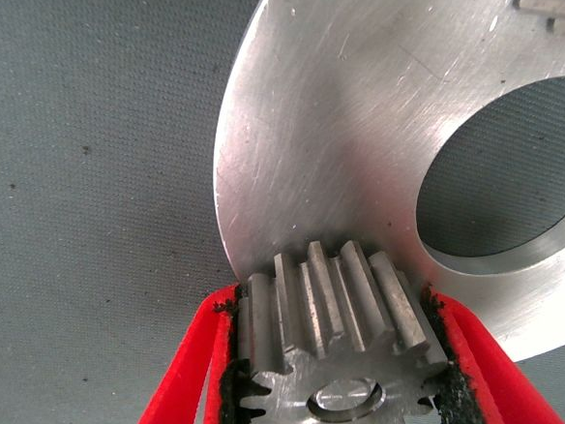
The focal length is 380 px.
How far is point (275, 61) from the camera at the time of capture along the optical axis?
0.227ft

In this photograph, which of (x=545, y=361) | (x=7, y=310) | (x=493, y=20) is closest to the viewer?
(x=493, y=20)

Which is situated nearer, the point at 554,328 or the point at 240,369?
the point at 240,369

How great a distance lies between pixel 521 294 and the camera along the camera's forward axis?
10.6cm

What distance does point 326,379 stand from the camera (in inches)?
2.82

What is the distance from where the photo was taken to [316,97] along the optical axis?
72 millimetres

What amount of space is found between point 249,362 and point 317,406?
2.0 centimetres

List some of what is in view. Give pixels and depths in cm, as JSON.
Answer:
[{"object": "smaller gear", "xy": [336, 339], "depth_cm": 6.7}]

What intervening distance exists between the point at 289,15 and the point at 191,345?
6.5cm

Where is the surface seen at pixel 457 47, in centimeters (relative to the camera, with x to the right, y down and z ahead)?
(3.3, -3.1, 6.9)

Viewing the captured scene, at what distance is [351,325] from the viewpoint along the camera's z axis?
0.07m

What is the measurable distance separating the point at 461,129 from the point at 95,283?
0.313ft

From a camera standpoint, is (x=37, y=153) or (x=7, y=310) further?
(x=7, y=310)

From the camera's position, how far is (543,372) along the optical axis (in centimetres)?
13.5

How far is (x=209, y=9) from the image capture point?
6.6 centimetres

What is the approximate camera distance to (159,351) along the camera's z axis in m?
0.11

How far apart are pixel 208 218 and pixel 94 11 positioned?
4.5 centimetres

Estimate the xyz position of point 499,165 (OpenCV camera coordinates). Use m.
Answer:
(0.050, -0.011, 0.085)
